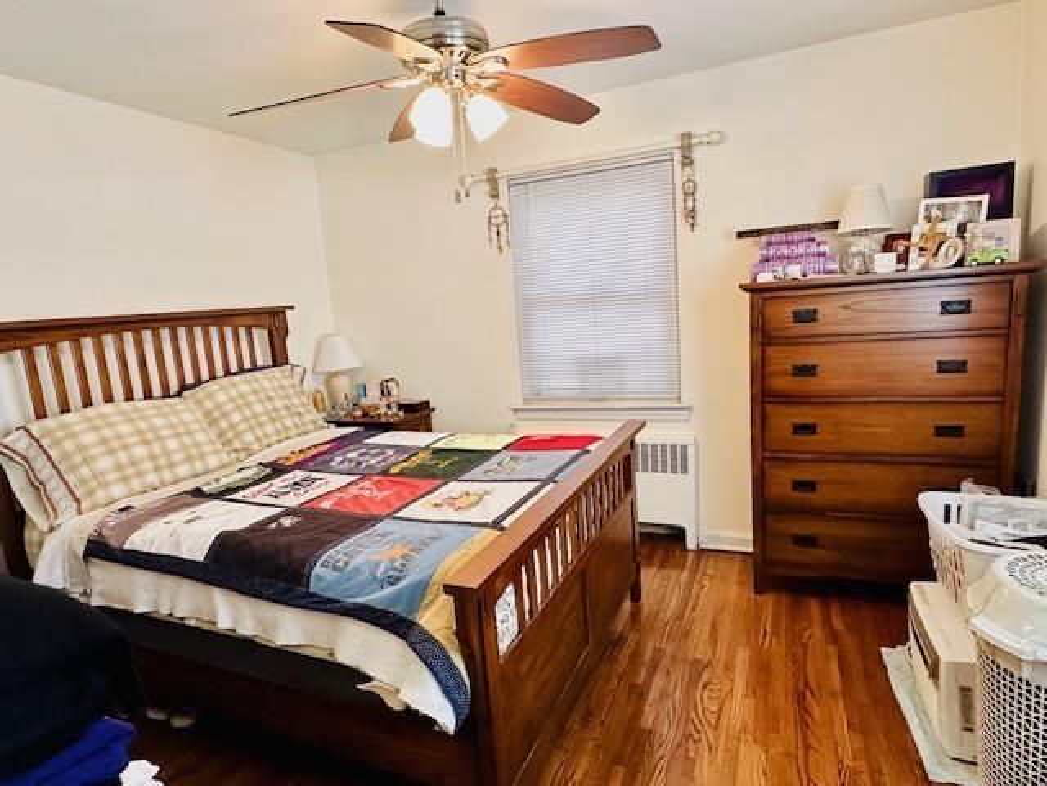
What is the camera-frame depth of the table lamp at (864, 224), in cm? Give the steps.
Opposite edges: (859, 185), (869, 272)
Actual size across the line of sight ≈ 35.3 cm
Apparent size = √((869 - 859)² + (272 - 185)²) = 88 px
Focal length ≈ 590 px
Distance = focal length × actual size / apparent size = 590 × 35.3 / 88 = 236.7 cm
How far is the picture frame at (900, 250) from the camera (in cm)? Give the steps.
Opposite edges: (900, 232), (900, 270)
Actual size across the line of sight ≈ 15.8 cm
Apparent size = 270 - 232 = 38 px
Distance = focal length × actual size / apparent size = 590 × 15.8 / 38 = 245.3 cm
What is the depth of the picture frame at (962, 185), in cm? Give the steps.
Opposite edges: (923, 190), (1014, 190)
Actual size across the line of sight ≈ 35.4 cm
Apparent size = 1014 - 923 = 91 px
Distance = focal length × actual size / apparent size = 590 × 35.4 / 91 = 229.5 cm
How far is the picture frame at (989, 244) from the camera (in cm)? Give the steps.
Opposite edges: (966, 241), (1021, 241)
Actual size across the line of sight ≈ 20.2 cm
Apparent size = 1021 - 966 = 55 px
Distance = focal length × actual size / apparent size = 590 × 20.2 / 55 = 216.7 cm
